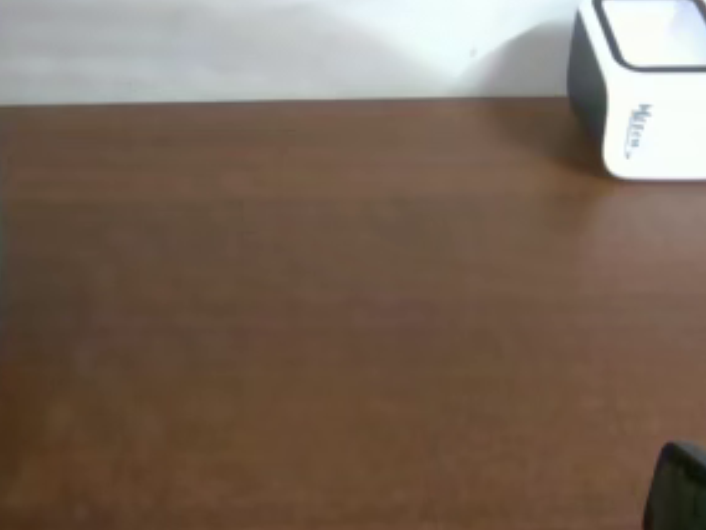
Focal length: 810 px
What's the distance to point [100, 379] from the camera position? 35.8 cm.
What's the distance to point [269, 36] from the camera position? 59.7 cm.
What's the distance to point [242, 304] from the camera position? 40.7 cm.
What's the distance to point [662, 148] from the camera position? 51.2 cm.
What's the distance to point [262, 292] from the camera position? 41.6 cm.
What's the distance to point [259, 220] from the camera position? 47.3 cm.
